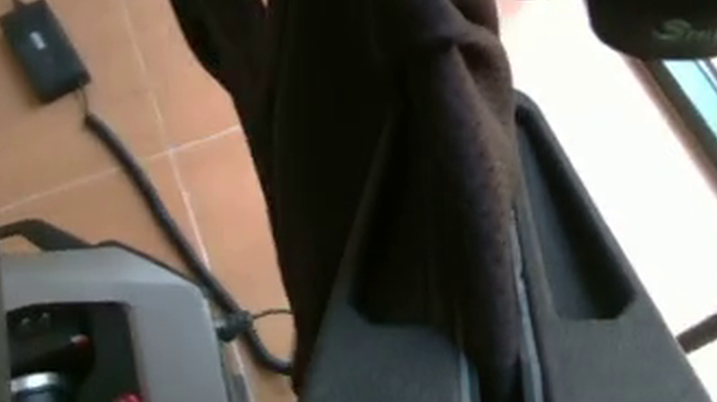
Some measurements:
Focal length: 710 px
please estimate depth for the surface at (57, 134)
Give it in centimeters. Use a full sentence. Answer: The image puts the surface at (57, 134) at a depth of 137 centimeters.
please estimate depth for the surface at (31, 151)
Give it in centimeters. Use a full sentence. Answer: The image puts the surface at (31, 151) at a depth of 135 centimeters.
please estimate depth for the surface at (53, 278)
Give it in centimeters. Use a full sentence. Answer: The image puts the surface at (53, 278) at a depth of 99 centimeters.
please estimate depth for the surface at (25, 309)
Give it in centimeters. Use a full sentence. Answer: The image puts the surface at (25, 309) at a depth of 98 centimeters.
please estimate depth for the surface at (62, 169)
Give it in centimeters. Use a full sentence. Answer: The image puts the surface at (62, 169) at a depth of 134 centimeters.
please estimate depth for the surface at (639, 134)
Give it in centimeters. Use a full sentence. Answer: The image puts the surface at (639, 134) at a depth of 138 centimeters.
